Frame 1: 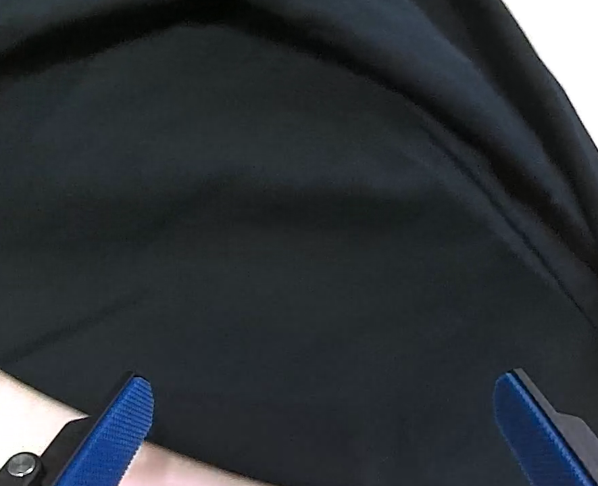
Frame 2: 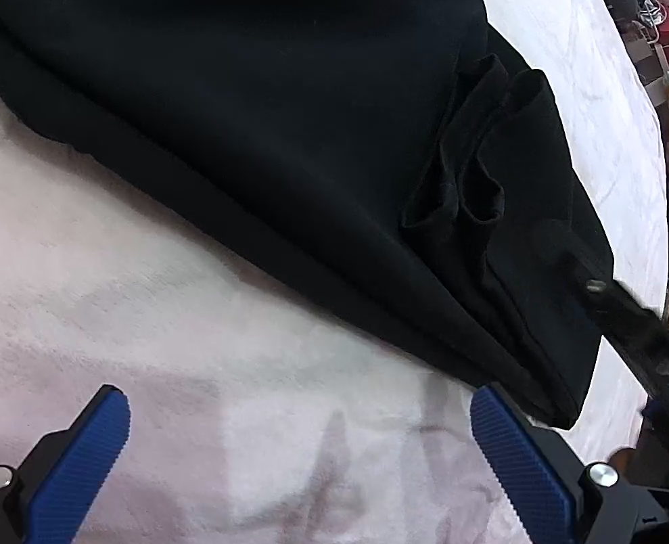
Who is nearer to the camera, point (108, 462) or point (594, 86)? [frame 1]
The nearer one is point (108, 462).
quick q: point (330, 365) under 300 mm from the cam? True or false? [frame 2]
true
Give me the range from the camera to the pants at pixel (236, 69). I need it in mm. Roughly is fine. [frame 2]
Close to 134 mm.
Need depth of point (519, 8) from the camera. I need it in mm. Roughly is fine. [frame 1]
279 mm from the camera.
